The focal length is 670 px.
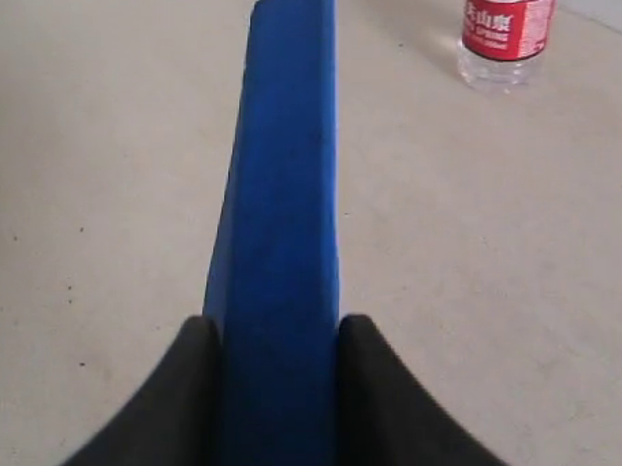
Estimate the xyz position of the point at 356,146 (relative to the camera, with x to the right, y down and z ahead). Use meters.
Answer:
(0.035, -0.067, 0.523)

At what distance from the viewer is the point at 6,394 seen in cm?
40.7

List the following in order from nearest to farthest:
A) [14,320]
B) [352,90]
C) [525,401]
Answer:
[525,401]
[14,320]
[352,90]

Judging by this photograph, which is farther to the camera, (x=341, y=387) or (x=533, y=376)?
(x=533, y=376)

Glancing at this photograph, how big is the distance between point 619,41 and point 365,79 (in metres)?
0.22

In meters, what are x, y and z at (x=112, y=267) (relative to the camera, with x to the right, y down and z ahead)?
(-0.137, 0.024, 0.463)

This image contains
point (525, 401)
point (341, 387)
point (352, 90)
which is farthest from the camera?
point (352, 90)

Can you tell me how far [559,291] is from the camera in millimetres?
426

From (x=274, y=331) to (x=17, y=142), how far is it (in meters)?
0.52

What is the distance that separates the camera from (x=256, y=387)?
9.2cm

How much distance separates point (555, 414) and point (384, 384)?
1.055 feet

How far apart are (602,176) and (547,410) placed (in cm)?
18.7

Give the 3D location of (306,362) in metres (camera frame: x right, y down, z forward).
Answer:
(-0.001, 0.019, 0.100)

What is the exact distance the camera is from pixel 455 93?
0.55 metres

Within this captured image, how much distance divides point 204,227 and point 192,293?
5.6 cm

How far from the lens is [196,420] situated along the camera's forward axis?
0.281 ft

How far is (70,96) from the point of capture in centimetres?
59.3

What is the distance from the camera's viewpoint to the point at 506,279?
0.43 meters

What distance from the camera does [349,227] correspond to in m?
0.47

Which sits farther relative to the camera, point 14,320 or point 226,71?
point 226,71

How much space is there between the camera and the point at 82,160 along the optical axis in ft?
1.76

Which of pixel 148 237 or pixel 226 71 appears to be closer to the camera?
pixel 148 237

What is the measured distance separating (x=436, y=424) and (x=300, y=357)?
2.6cm
